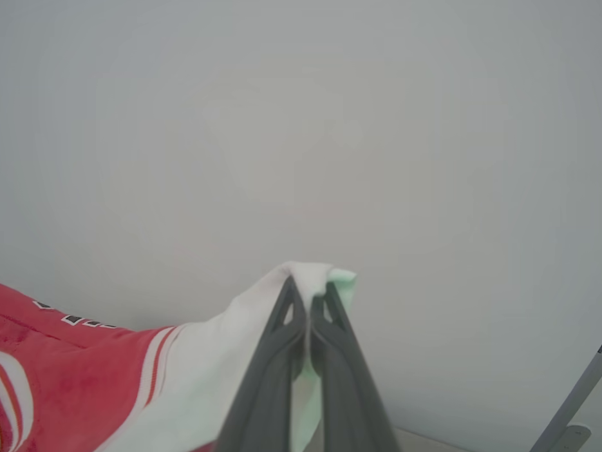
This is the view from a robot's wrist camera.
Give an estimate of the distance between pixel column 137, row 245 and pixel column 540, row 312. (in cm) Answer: Looks like 75.3 centimetres.
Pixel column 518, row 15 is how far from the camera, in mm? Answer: Around 345 millimetres.
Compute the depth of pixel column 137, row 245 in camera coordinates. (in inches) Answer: Roughly 27.6 inches.
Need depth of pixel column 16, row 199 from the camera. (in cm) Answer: It's about 71.7 centimetres away.
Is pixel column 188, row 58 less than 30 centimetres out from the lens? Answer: No.
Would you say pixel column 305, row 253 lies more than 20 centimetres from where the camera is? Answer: Yes.
